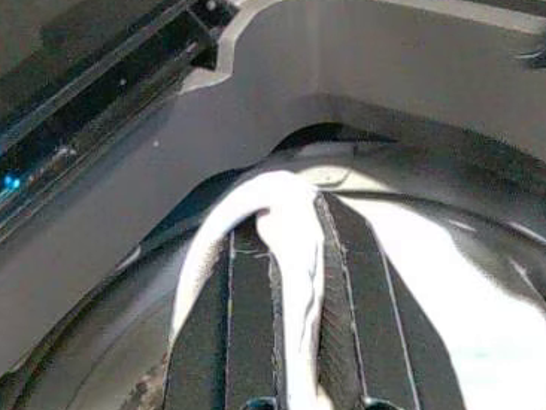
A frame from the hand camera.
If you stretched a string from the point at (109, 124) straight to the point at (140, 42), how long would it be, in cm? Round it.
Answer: Estimated: 5 centimeters.
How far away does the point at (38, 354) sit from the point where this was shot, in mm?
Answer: About 396 millimeters.
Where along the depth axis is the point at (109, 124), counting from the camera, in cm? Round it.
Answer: Around 33 centimeters.
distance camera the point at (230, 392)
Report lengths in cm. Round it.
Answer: Its depth is about 7 centimeters.
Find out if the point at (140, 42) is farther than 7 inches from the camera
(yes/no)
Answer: Yes.
